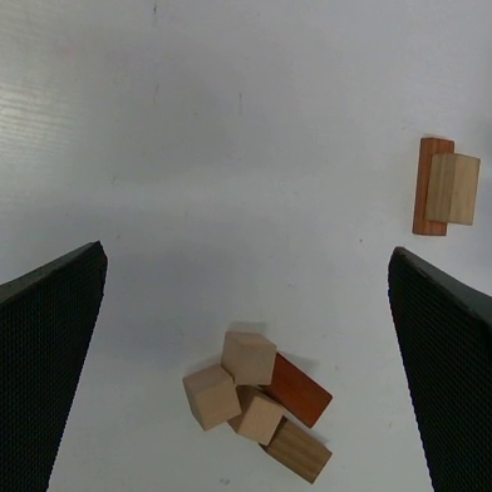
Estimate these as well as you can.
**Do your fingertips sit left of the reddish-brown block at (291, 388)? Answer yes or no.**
yes

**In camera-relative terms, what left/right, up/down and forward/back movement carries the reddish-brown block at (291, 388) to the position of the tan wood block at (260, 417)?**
left: 2.4 centimetres; down: 1.4 centimetres; back: 2.0 centimetres

